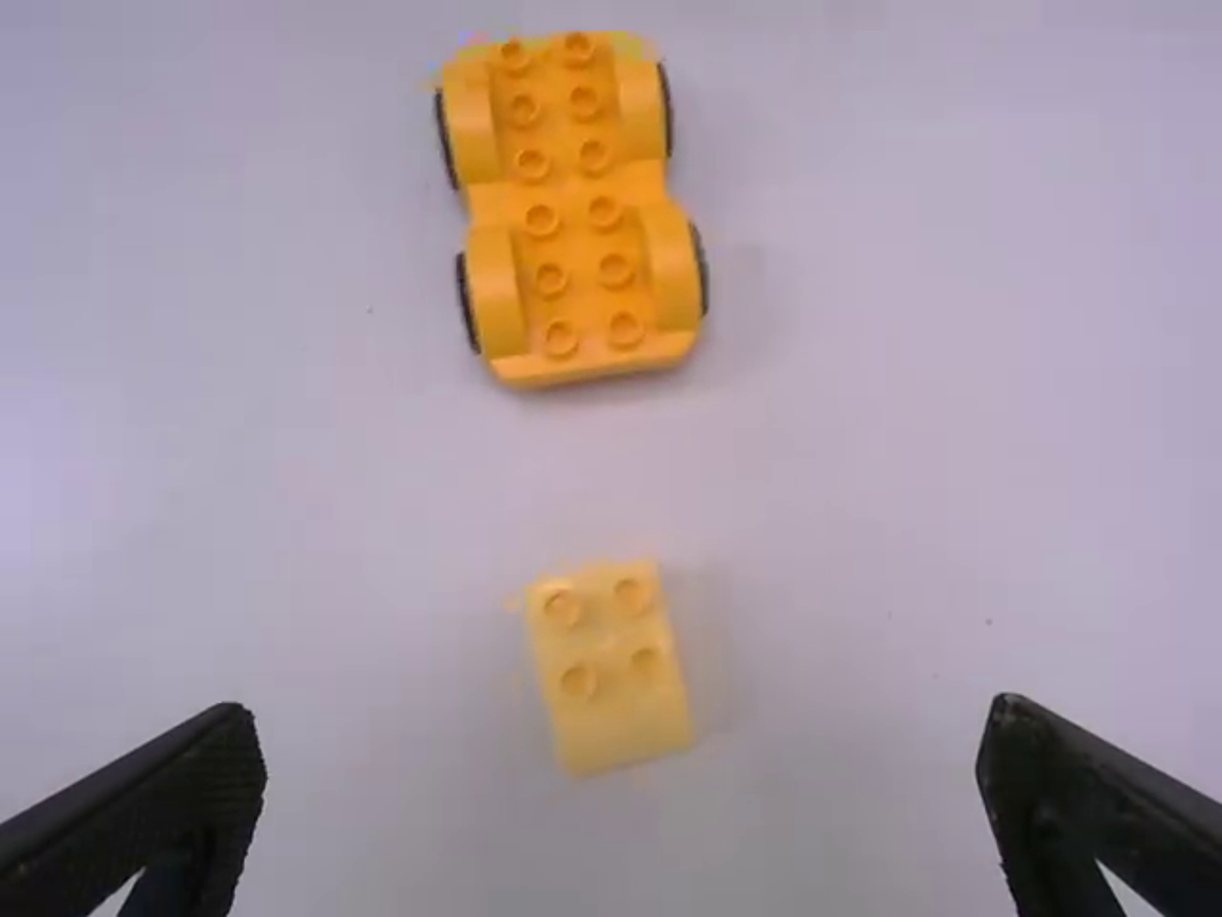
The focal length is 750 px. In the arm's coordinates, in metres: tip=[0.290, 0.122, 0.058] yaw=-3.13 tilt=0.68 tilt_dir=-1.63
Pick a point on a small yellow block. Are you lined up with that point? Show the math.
Small yellow block: at (613, 688)
Spot straight below the gripper: (601, 696)
Gap right in the image ≈ 0.002 m
Gap up in the image ≈ 0.001 m
Image right, in the arm's axes = (cos(yaw), sin(yaw)) = (cos(-3.13), sin(-3.13)) = (-1.000, -0.012)
Image up, in the arm's axes = (-sin(yaw), cos(yaw)) = (0.012, -1.000)
Move = gap right * image right + gap up * image up = 0.002 * (-1.000, -0.012) + 0.001 * (0.012, -1.000) = (-0.002, -0.001) m
Goal = tip + move = (0.290, 0.122) + (-0.002, -0.001) = (0.288, 0.121) m
Distance to move = sqrt((-0.002)^2 + (-0.001)^2) = 0.002 m
Lined up (within 0.02 m)? 0.002 < 0.02, so yes
